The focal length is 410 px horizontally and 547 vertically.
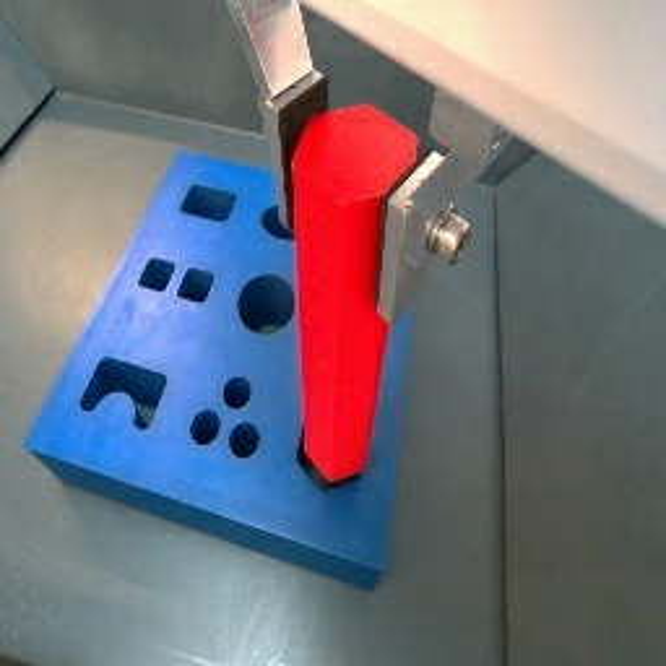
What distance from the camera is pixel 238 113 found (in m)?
0.466

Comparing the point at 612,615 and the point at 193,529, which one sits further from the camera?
the point at 193,529

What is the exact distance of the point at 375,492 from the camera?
24.5cm

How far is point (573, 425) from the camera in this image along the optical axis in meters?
0.270

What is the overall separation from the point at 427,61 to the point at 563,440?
256 mm

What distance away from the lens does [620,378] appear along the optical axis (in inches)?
10.16

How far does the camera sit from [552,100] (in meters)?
0.067

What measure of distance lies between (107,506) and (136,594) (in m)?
0.052

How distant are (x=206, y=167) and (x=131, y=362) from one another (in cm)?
15.9

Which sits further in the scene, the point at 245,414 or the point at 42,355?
the point at 42,355

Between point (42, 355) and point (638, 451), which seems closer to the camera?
point (638, 451)

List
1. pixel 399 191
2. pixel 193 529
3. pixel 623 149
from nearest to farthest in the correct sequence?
1. pixel 623 149
2. pixel 399 191
3. pixel 193 529

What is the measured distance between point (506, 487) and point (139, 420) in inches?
10.10

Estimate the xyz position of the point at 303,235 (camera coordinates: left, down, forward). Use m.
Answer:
(0.007, -0.023, 0.127)

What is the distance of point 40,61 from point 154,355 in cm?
39.5

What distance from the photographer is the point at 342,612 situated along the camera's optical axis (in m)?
0.259

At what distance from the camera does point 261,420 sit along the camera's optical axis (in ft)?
0.857

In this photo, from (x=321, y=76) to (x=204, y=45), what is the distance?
1.216 feet

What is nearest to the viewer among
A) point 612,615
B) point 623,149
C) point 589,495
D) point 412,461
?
point 623,149

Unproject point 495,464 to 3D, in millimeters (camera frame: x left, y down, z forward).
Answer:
(-129, 75, 306)

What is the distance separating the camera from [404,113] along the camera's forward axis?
1.394 feet

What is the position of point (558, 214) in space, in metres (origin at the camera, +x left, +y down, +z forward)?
(-0.203, -0.077, 0.351)

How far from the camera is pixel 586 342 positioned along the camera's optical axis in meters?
0.285
